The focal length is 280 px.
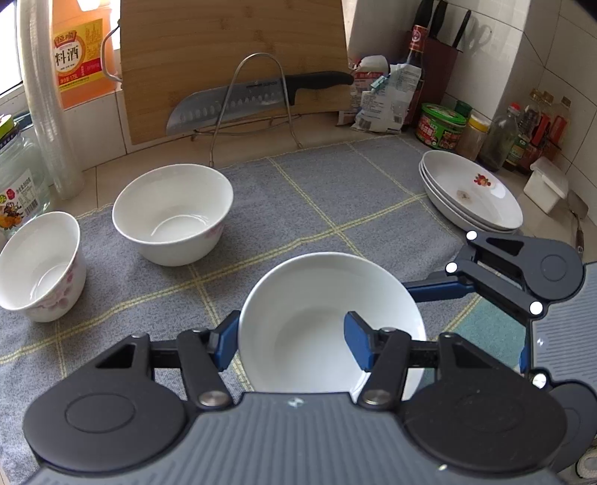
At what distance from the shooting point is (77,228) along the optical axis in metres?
0.189

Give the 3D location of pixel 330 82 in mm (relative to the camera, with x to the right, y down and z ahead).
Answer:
(53, -260, 371)

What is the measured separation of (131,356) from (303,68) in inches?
16.78

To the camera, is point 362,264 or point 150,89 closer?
point 362,264

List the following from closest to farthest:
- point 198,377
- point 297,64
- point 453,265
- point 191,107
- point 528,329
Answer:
point 198,377 < point 528,329 < point 453,265 < point 191,107 < point 297,64

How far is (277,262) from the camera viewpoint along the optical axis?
0.857 feet

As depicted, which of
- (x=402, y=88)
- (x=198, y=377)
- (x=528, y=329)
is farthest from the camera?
(x=402, y=88)

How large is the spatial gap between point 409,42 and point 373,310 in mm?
556

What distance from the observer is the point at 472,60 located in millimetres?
432

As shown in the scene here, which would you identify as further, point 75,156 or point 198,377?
point 75,156

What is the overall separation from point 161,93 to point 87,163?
178 mm

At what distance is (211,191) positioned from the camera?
0.262 metres

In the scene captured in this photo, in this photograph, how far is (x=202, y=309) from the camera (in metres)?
0.217

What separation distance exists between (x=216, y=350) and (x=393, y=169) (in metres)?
0.398

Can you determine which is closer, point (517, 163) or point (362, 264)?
point (362, 264)

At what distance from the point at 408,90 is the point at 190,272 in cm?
50.2

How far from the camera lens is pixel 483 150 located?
0.500 metres

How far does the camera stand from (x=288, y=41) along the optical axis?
32.6 centimetres

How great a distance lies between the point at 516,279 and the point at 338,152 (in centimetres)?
35.2

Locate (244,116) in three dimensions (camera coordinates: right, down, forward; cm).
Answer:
(-6.9, -18.3, 34.4)

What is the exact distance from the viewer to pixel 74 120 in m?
0.269

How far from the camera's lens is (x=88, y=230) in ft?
0.826

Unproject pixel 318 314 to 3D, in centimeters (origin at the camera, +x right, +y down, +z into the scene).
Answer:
(1.4, 4.0, 16.9)
